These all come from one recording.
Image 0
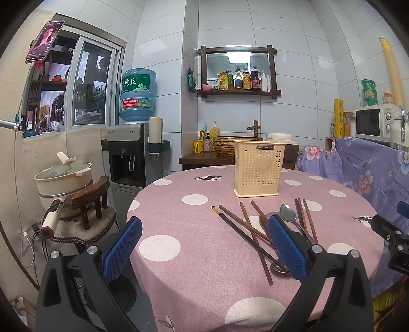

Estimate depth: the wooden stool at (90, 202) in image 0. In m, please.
0.392
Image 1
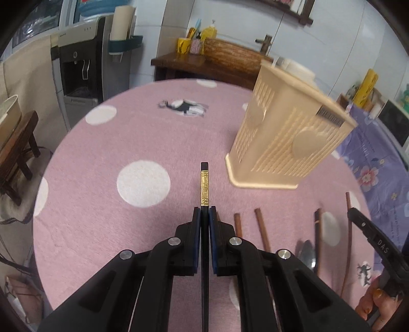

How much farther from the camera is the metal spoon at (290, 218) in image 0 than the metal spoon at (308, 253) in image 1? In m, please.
0.140
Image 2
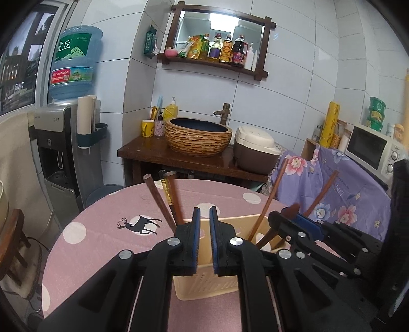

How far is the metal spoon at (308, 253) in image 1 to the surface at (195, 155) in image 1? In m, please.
0.217
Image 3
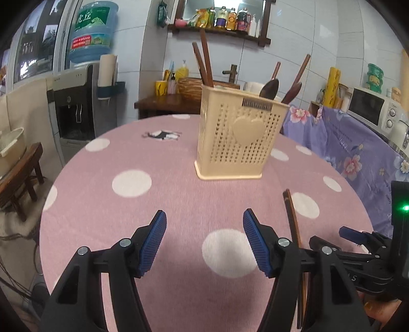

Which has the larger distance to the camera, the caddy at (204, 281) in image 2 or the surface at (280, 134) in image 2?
surface at (280, 134) in image 2
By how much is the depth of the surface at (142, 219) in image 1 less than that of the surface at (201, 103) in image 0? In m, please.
1.246
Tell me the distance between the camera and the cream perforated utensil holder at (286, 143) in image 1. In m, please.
0.154
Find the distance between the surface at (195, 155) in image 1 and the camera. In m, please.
0.236
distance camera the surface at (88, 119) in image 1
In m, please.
0.234
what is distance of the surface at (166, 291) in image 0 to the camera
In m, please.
0.153
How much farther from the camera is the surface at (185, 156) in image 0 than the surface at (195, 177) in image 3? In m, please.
0.902
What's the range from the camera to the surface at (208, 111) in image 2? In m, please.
1.057
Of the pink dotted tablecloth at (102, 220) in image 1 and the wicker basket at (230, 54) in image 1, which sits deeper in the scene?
wicker basket
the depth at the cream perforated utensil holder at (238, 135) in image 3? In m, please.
0.235
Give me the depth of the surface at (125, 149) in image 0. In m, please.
0.931
